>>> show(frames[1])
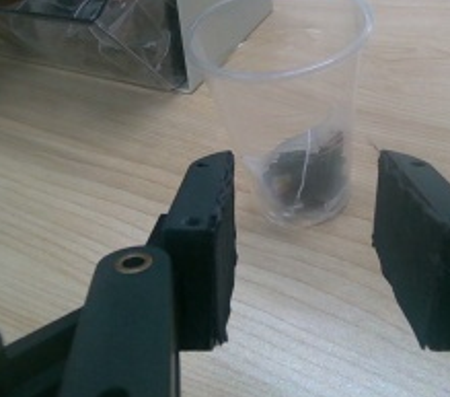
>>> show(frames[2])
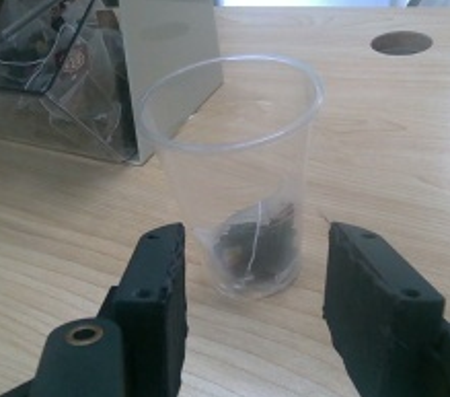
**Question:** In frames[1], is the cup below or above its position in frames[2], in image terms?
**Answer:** above

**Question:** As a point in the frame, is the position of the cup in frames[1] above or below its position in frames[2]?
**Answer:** above

